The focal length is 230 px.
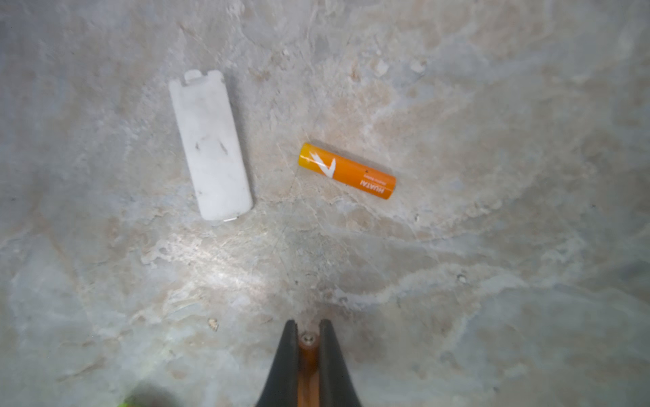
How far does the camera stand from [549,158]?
100 mm

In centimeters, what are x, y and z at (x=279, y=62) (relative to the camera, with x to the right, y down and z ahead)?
(-1.3, -6.1, 10.6)

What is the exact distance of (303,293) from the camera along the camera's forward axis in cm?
11.0

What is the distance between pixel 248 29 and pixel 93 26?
3.05 inches

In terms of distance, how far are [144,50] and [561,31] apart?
0.616ft

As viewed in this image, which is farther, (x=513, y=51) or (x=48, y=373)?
(x=48, y=373)

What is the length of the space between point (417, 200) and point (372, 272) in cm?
3.7

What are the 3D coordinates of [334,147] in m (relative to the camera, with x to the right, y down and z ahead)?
(0.012, -0.025, 0.106)

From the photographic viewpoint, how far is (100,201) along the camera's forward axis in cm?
11.5

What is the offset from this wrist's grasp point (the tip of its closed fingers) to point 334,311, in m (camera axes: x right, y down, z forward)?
(0.014, -0.002, 0.015)

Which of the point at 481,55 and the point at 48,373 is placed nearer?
the point at 481,55

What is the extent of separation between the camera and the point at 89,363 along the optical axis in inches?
4.69

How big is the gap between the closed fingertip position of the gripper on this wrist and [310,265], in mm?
27

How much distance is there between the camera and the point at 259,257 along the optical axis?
0.362 feet

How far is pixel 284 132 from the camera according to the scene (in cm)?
10.7

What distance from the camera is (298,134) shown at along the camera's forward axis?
10.7 cm

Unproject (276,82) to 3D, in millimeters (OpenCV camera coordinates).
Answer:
(-15, -53, 107)

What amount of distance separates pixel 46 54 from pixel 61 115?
0.029 m

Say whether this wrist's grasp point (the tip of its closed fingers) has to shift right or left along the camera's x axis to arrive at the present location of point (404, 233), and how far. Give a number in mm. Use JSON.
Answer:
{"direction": "right", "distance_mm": 46}

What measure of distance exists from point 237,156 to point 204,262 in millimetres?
52

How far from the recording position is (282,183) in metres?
0.108

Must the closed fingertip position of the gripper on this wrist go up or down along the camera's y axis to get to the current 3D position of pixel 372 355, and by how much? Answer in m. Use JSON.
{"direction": "down", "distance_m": 0.018}

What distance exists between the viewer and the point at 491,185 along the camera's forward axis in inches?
4.02
